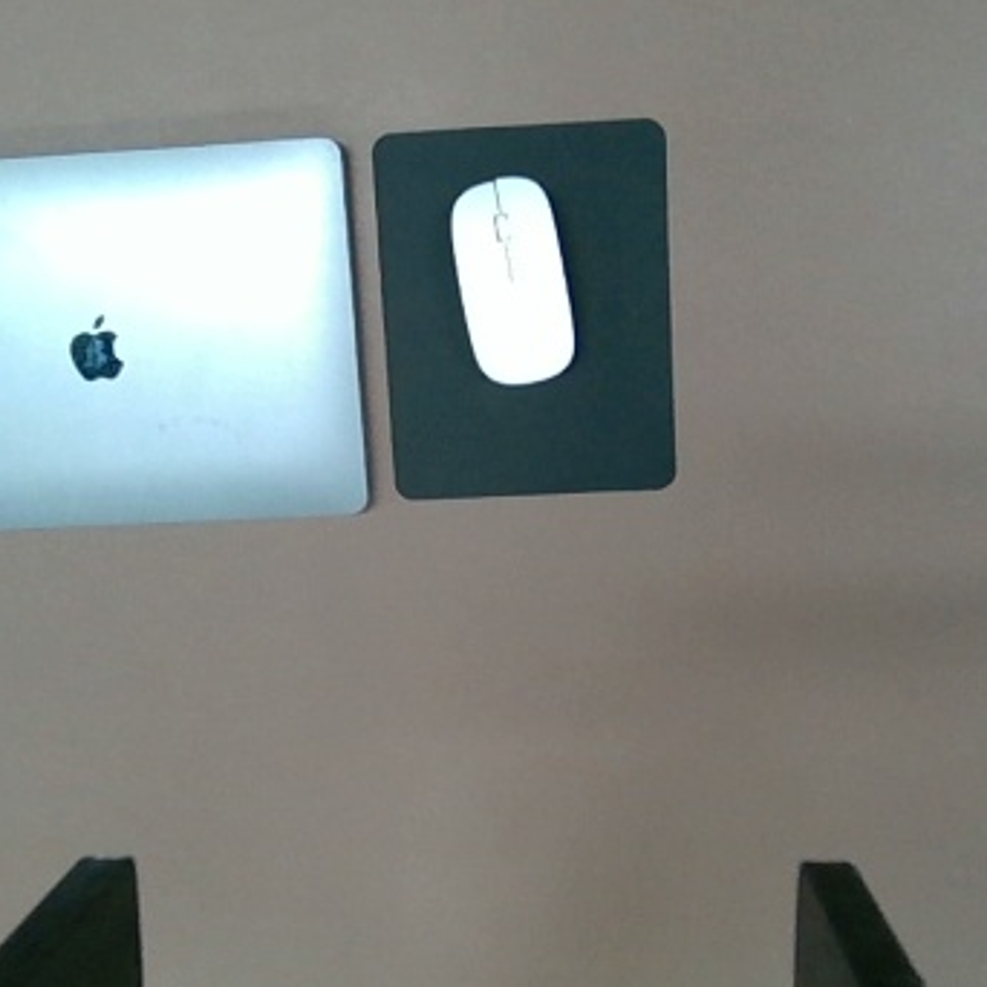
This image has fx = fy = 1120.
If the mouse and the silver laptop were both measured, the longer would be the silver laptop.
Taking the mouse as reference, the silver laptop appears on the left side in the photo.
